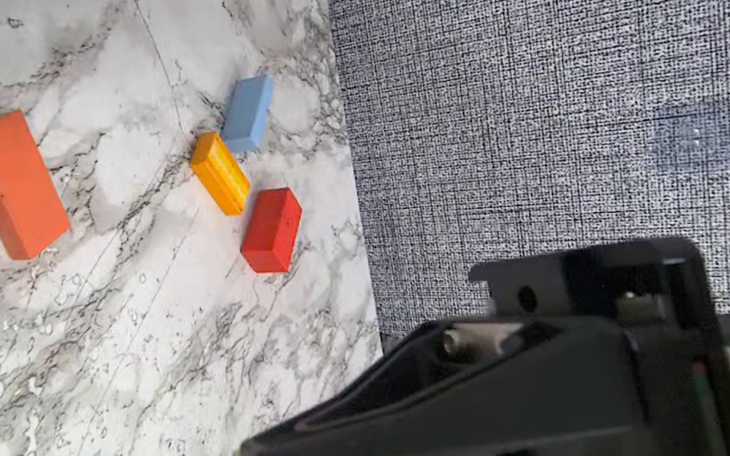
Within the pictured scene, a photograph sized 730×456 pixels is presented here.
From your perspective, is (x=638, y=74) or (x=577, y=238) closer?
(x=638, y=74)

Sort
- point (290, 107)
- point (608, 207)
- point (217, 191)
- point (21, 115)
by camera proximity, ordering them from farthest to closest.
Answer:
point (608, 207) → point (290, 107) → point (217, 191) → point (21, 115)

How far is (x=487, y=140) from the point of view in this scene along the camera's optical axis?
2.387 feet

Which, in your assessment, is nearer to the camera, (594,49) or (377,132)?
(594,49)

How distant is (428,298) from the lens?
32.12 inches

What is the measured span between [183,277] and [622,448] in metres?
0.29

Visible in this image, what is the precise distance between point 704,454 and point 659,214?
2.032 ft

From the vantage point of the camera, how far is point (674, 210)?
0.70 m

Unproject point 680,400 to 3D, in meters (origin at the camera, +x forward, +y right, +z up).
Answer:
(0.136, 0.060, -0.032)

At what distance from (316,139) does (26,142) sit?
0.38 meters

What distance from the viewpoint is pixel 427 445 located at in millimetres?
121

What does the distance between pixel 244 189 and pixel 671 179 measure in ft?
1.57

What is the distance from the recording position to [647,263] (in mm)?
146

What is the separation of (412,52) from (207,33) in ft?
1.15

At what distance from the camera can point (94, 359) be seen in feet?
0.97

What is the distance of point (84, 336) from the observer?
0.29 metres

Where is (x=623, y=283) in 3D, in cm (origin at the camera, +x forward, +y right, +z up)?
(15.2, 5.7, -1.1)

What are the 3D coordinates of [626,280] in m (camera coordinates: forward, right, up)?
(0.151, 0.057, -0.010)

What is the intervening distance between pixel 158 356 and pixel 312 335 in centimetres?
23.2

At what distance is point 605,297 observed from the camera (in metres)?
0.15

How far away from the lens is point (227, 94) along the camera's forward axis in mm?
440

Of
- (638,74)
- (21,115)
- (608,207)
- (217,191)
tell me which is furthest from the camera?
(608,207)
